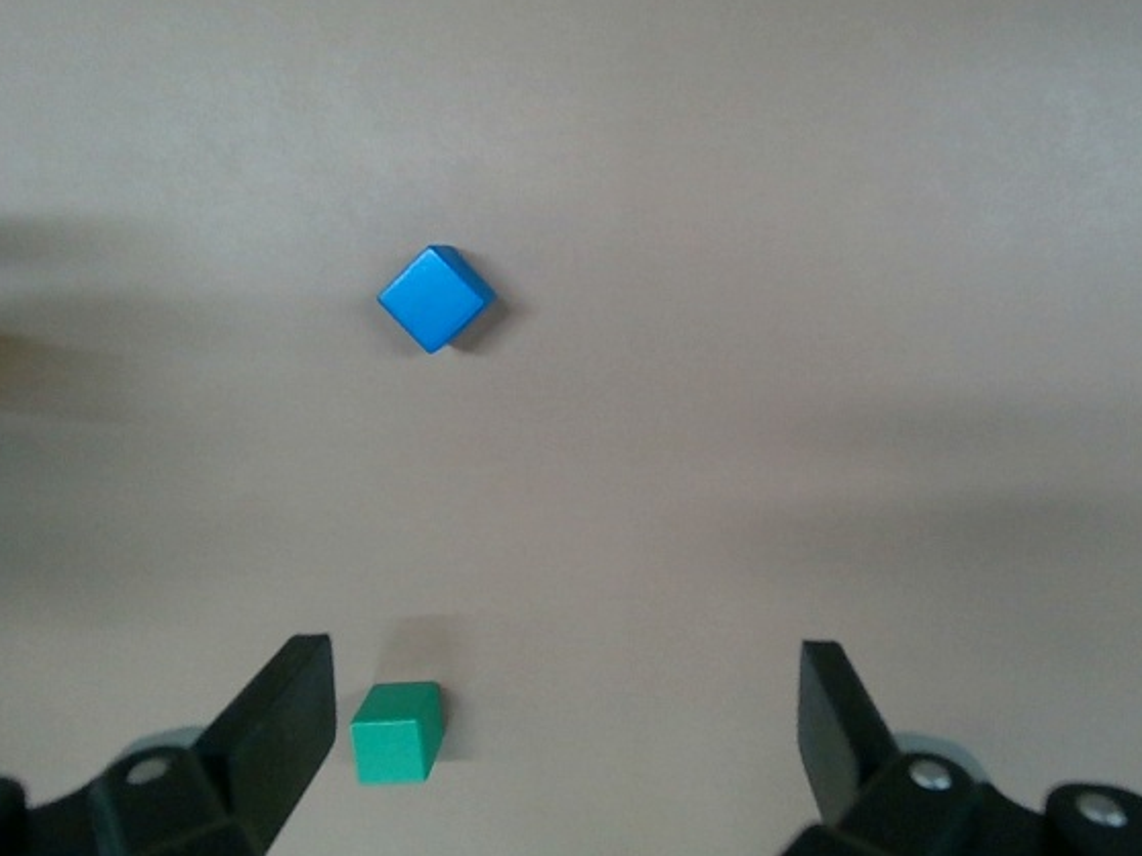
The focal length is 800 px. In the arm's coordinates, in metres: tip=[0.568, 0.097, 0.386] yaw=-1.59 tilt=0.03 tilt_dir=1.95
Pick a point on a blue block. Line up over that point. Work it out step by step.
Blue block: at (438, 295)
Spot straight below the gripper: (621, 386)
Offset right in the picture ≈ -0.110 m
Offset up in the picture ≈ 0.067 m
Picture right, in the arm's axes = (cos(yaw), sin(yaw)) = (cos(-1.59), sin(-1.59)) = (-0.019, -1.000)
Picture up, in the arm's axes = (-sin(yaw), cos(yaw)) = (1.000, -0.019)
Move = offset right · picture right + offset up · picture up = -0.110 · (-0.019, -1.000) + 0.067 · (1.000, -0.019) = (0.069, 0.109) m
New position = tip + move = (0.568, 0.097) + (0.069, 0.109) = (0.637, 0.206) m
Length of the move = √(0.069² + 0.109²) = 0.129 m
Lined up already (within 0.02 m)? 0.129 ≥ 0.02, so no
